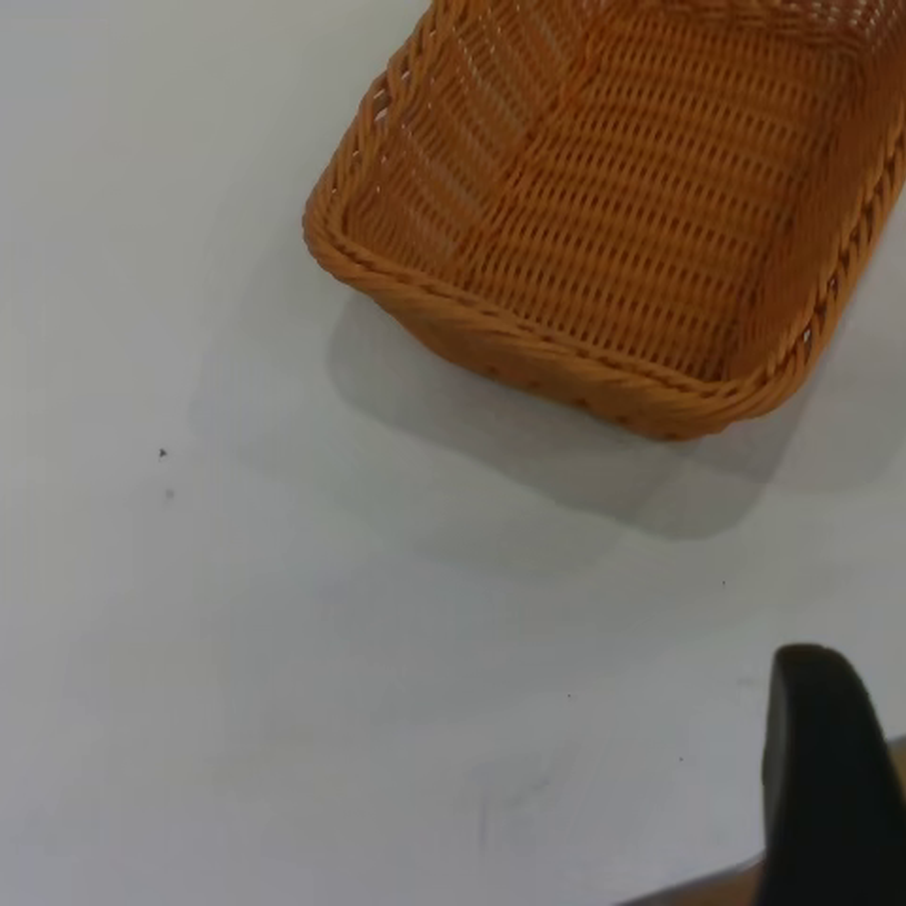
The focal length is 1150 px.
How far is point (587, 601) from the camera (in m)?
0.467
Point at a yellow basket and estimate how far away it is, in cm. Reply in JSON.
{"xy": [640, 210], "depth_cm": 53.9}
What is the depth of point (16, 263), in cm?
55.7
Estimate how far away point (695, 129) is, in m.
0.557
